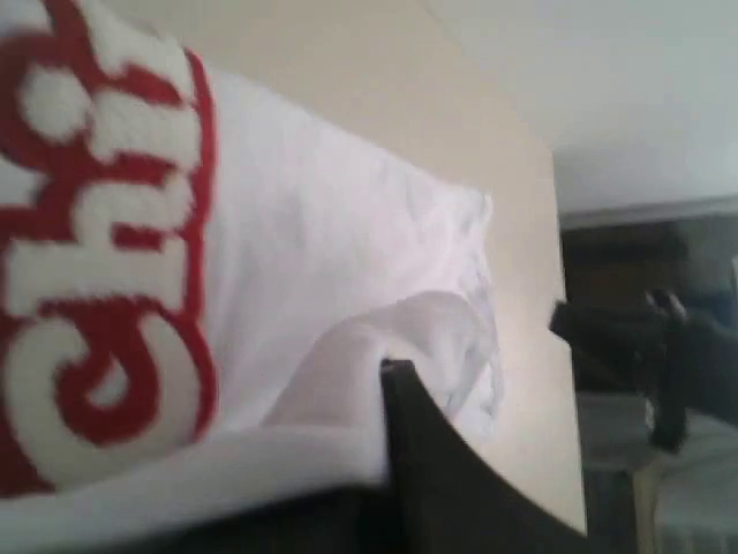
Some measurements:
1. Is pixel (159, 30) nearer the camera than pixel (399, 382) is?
nope
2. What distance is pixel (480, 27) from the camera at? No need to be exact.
approximately 57 cm
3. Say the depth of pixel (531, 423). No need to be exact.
approximately 70 cm
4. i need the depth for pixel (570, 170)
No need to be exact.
approximately 95 cm
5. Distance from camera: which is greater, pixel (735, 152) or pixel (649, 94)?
pixel (735, 152)
